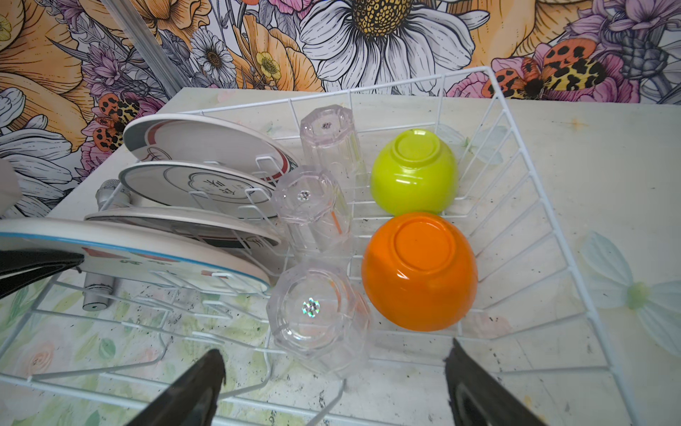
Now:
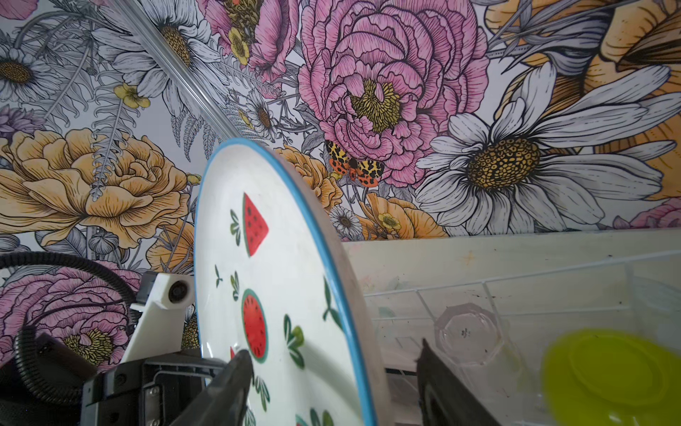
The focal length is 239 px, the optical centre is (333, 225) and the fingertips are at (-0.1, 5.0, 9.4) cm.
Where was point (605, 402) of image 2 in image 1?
[403, 162]
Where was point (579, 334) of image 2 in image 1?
[401, 134]
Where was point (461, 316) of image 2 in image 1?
[325, 113]
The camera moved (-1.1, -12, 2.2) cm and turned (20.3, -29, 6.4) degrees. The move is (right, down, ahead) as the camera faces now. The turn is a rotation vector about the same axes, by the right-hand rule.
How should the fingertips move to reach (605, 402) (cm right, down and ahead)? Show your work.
In image 1: (403, 162)
Lens distortion: small, but non-square pixels can throw off triangulation
Estimated depth ≈ 18.4 cm
Right of the camera ≈ 21.2 cm
Down from the camera ≈ 12.7 cm
From the fingertips = (right, down, depth) − fingertips = (21.2, 12.7, 18.4) − (-0.1, 5.0, 9.4) = (21.3, 7.7, 9.0) cm
Would the fingertips close on that exact spot? no
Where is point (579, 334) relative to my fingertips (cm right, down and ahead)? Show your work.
In image 1: (401, 134)
Lens distortion: small, but non-square pixels can throw off triangulation
Estimated depth ≈ 22.3 cm
Right of the camera ≈ 23.1 cm
Down from the camera ≈ 9.5 cm
From the fingertips = (right, down, depth) − fingertips = (23.1, 9.5, 22.3) − (-0.1, 5.0, 9.4) = (23.2, 4.5, 12.9) cm
Would the fingertips close on that exact spot? no
